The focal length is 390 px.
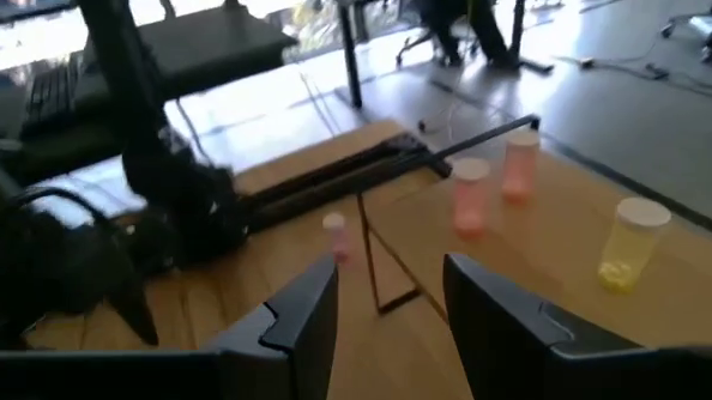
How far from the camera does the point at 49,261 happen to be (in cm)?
25.1

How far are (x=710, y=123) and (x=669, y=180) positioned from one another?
2.023 feet

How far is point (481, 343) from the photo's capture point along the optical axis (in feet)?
0.27

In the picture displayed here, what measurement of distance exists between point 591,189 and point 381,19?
3608 millimetres

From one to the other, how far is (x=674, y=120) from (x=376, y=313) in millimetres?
2465

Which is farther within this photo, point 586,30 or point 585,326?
point 586,30

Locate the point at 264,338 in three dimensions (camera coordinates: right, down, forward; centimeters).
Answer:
(-1.4, 2.2, 6.1)

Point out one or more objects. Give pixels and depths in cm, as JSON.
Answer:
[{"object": "yellow bottle", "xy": [631, 242], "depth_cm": 23.1}]

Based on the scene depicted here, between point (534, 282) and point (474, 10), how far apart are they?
2.89 meters

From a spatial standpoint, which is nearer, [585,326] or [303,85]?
[585,326]

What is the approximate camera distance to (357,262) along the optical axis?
503 millimetres

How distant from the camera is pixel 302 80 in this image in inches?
125.74

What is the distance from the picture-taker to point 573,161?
194.9 cm

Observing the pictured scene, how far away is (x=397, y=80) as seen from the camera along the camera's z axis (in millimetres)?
2979

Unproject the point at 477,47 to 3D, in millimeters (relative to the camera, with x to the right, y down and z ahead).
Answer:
(974, -1224, 3093)

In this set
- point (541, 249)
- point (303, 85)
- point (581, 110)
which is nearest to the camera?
point (541, 249)

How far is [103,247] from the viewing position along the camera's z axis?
0.27 metres

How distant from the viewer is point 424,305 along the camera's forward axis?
434 millimetres
